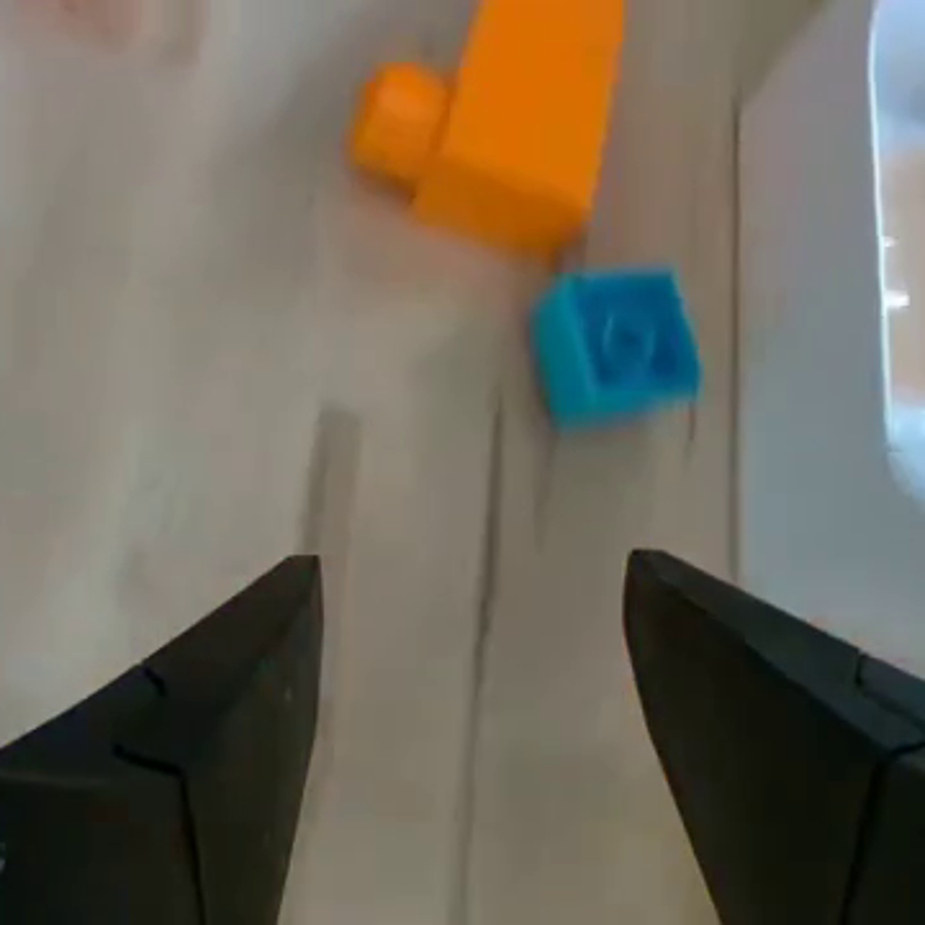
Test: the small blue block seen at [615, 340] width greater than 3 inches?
no
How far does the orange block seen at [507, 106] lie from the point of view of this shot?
Maybe 7.7 inches.
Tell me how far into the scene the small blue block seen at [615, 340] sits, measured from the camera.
Estimated at 7.9 inches.
